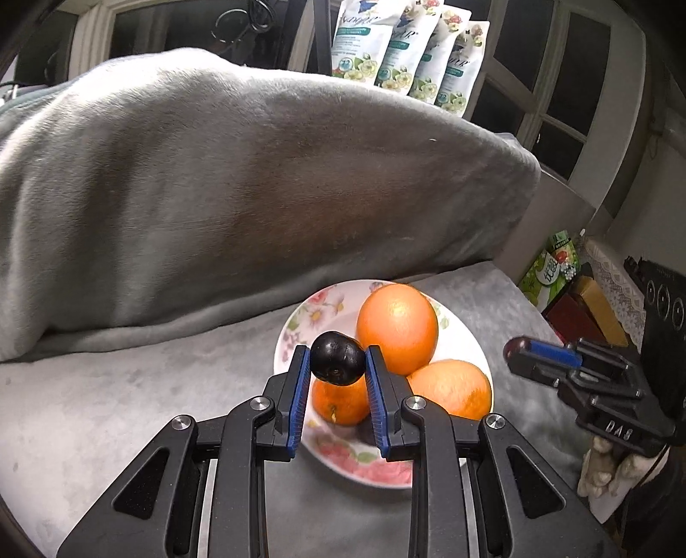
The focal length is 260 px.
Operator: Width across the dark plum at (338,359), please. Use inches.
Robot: 1.0 inches
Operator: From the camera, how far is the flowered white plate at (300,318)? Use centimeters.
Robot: 20.2 centimeters
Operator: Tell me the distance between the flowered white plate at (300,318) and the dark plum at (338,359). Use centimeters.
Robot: 9.6 centimeters
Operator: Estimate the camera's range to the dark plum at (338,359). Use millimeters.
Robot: 110 millimeters
